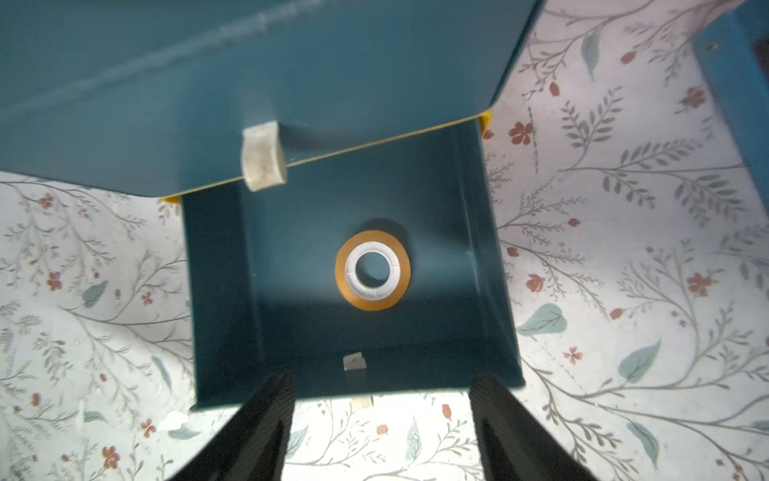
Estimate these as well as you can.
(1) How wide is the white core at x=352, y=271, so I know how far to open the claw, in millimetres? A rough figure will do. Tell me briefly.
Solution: The white core at x=352, y=271 has a width of 42 millimetres.
